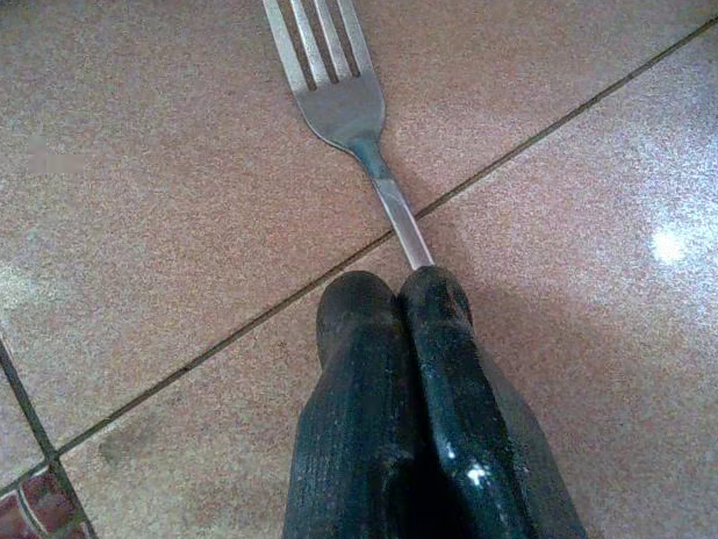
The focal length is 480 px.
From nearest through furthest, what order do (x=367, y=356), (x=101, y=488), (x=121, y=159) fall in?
(x=367, y=356)
(x=101, y=488)
(x=121, y=159)

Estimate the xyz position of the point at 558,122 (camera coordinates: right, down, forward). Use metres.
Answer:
(0.053, -0.039, 0.123)

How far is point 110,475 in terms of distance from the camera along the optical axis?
9.8 cm

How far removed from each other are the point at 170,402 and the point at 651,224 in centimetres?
12.1

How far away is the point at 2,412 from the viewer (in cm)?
10.2

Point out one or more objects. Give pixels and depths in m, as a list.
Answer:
- steel fork (337,91): 0.124 m

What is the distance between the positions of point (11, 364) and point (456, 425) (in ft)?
0.33

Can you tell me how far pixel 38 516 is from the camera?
97mm

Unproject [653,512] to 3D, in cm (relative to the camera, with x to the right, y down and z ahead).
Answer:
(6.1, 5.0, 9.5)

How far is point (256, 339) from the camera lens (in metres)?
0.11

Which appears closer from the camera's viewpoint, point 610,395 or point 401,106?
point 610,395

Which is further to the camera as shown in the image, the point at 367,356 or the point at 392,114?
the point at 392,114

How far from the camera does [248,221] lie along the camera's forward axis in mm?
115

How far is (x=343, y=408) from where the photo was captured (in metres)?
0.06

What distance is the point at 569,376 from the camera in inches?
4.09

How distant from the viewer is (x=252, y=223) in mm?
115

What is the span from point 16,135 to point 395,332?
11.4 centimetres

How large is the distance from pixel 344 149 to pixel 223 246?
0.04 m
